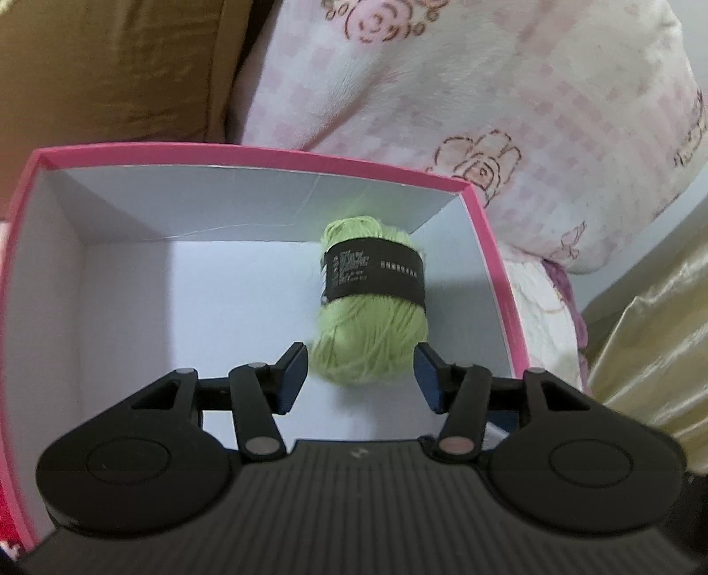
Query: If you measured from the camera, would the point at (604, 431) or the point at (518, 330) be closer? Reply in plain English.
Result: Between the point at (604, 431) and the point at (518, 330), the one closer to the camera is the point at (604, 431).
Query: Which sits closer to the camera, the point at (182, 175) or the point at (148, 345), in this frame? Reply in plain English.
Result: Of the point at (182, 175) and the point at (148, 345), the lower depth value goes to the point at (182, 175).
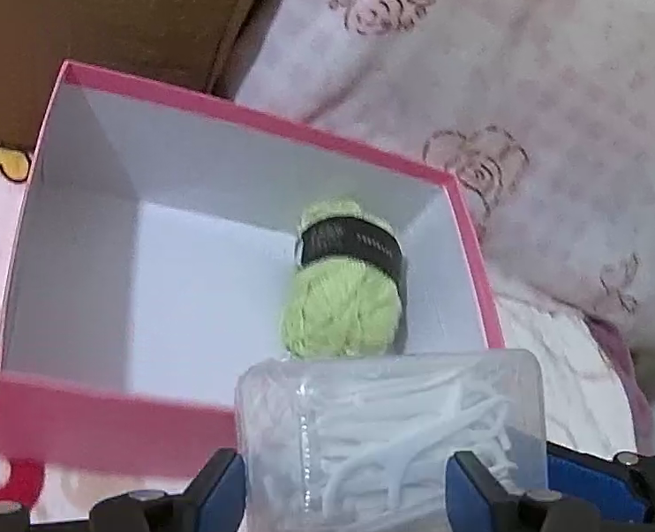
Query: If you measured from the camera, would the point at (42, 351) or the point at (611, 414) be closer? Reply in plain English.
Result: Between the point at (42, 351) and the point at (611, 414), the one closer to the camera is the point at (42, 351).
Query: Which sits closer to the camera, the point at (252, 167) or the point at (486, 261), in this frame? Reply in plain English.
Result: Of the point at (252, 167) and the point at (486, 261), the lower depth value goes to the point at (252, 167).
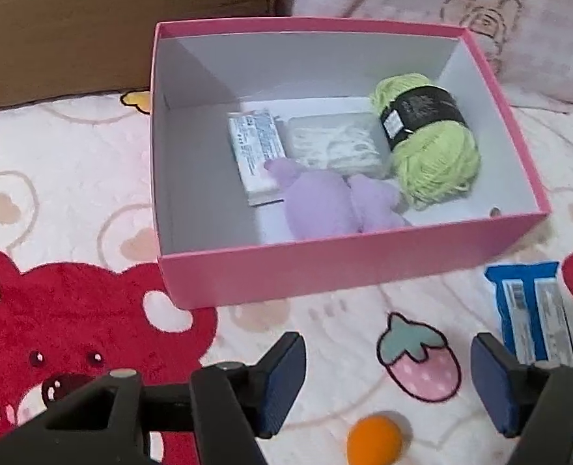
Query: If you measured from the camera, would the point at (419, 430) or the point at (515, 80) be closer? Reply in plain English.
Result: Between the point at (419, 430) and the point at (515, 80), the one closer to the camera is the point at (419, 430).
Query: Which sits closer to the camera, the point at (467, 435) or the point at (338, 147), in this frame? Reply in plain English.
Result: Of the point at (467, 435) and the point at (338, 147), the lower depth value goes to the point at (467, 435).
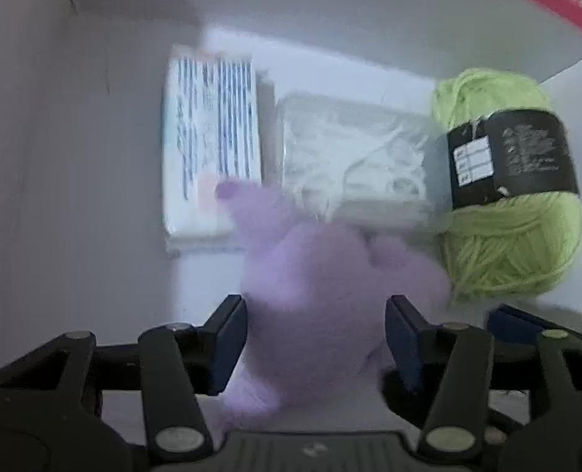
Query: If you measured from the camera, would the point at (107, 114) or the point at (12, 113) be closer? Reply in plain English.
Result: Between the point at (107, 114) and the point at (12, 113), the one closer to the camera is the point at (12, 113).
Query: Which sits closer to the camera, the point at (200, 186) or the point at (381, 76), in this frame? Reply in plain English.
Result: Of the point at (200, 186) and the point at (381, 76), the lower depth value goes to the point at (200, 186).
